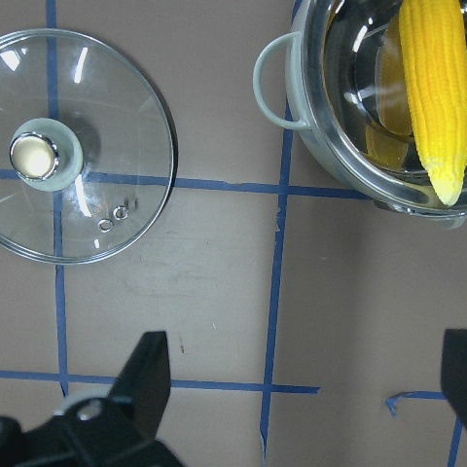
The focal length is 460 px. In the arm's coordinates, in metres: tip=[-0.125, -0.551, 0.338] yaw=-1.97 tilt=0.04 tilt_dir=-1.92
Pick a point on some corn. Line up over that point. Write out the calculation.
Corn: pixel (435, 60)
Going straight down, the gripper lands at: (275, 205)
Error right in the picture ≈ 0.123 m
Error up in the picture ≈ 0.127 m
Picture right, in the arm's axes = (cos(yaw), sin(yaw)) = (cos(-1.97), sin(-1.97)) = (-0.389, -0.921)
Picture up, in the arm's axes = (-sin(yaw), cos(yaw)) = (0.921, -0.389)
Move = error right × picture right + error up × picture up = 0.123 × (-0.389, -0.921) + 0.127 × (0.921, -0.389) = (0.069, -0.163) m
Goal = tip + move = (-0.125, -0.551) + (0.069, -0.163) = (-0.056, -0.714) m
Length of the move = √(0.069² + (-0.163)²) = 0.177 m
Lined up before moving (within 0.02 m)? 0.177 ≥ 0.02, so no
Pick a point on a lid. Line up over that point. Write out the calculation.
Lid: pixel (65, 145)
Going straight down, the gripper lands at: (275, 205)
Error right in the picture ≈ -0.199 m
Error up in the picture ≈ 0.067 m
Picture right, in the arm's axes = (cos(yaw), sin(yaw)) = (cos(-1.97), sin(-1.97)) = (-0.389, -0.921)
Picture up, in the arm's axes = (-sin(yaw), cos(yaw)) = (0.921, -0.389)
Move = error right × picture right + error up × picture up = -0.199 × (-0.389, -0.921) + 0.067 × (0.921, -0.389) = (0.139, 0.157) m
Goal = tip + move = (-0.125, -0.551) + (0.139, 0.157) = (0.014, -0.394) m
Length of the move = √(0.139² + 0.157²) = 0.210 m
Lined up before moving (within 0.02 m)? 0.210 ≥ 0.02, so no
